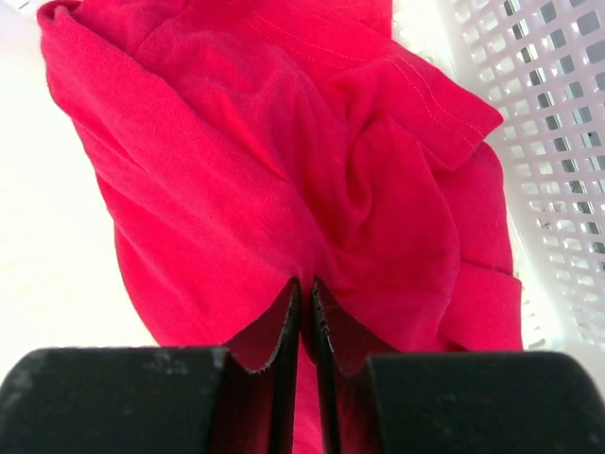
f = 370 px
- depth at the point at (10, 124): 0.166 meters
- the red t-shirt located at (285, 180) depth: 0.136 meters
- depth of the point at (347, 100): 0.175 meters
